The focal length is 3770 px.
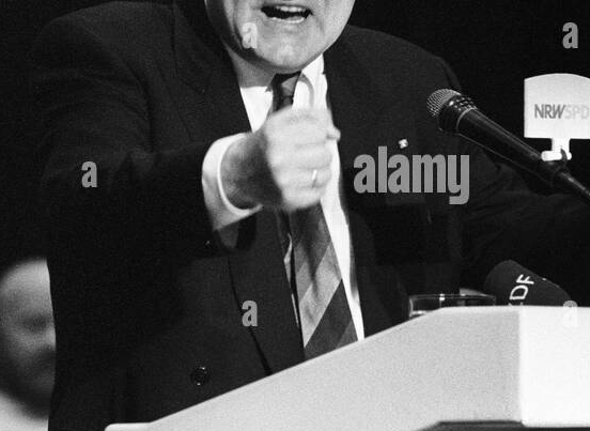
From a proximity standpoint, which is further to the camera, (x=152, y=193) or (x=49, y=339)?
(x=49, y=339)

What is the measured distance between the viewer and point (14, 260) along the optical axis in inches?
341

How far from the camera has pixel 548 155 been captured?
5308 millimetres

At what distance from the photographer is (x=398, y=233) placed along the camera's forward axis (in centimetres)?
605

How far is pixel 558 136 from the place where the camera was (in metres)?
6.36

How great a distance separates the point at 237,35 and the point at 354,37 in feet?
1.32

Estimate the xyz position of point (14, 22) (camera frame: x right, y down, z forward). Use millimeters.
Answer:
(-591, -406, 7972)

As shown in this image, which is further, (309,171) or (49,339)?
(49,339)

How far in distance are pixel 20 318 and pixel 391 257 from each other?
3.05 metres

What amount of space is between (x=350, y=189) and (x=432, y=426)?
6.58ft

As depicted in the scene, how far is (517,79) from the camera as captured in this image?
26.3 ft

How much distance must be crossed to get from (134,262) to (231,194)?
0.90 metres

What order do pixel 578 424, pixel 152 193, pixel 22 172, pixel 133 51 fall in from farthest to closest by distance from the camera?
pixel 22 172 → pixel 133 51 → pixel 152 193 → pixel 578 424

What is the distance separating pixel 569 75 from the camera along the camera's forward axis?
631cm

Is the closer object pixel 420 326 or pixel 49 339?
pixel 420 326

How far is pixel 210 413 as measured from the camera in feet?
15.0

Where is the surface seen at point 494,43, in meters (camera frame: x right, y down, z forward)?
(0.43, -0.37, 8.09)

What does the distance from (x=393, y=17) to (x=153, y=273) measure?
2.08 metres

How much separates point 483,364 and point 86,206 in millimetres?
1530

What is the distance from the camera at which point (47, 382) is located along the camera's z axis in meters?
8.80

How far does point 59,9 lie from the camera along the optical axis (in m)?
7.94

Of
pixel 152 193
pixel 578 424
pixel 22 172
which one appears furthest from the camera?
pixel 22 172

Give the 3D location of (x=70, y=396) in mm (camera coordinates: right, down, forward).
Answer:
(-346, 278, 5806)
